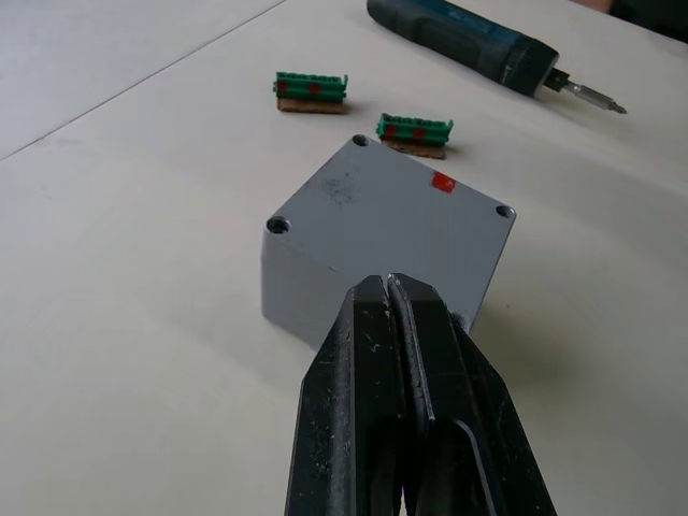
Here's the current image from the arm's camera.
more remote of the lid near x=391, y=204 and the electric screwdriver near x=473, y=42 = electric screwdriver
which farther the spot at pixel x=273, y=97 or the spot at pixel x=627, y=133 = spot at pixel x=627, y=133
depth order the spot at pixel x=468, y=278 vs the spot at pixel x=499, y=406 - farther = spot at pixel x=468, y=278
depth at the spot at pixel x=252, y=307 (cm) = 17.7
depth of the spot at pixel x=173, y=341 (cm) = 16.0
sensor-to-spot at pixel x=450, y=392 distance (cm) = 5.9
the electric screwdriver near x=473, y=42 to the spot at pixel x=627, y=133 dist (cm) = 14.7
